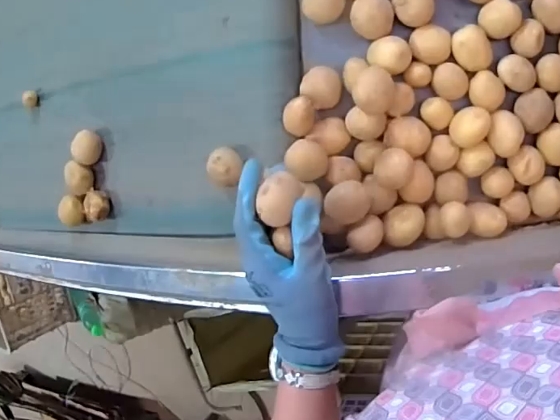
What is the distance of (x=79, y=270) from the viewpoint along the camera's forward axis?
661mm

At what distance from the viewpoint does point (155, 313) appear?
1.295m

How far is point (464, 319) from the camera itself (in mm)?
326

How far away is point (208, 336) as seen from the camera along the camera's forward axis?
3.466 ft

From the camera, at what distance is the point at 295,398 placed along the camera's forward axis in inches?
17.39

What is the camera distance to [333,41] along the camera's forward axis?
51.4 cm

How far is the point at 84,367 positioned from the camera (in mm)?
2353

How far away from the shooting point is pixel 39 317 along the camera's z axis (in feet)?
4.546

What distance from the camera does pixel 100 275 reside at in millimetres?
637
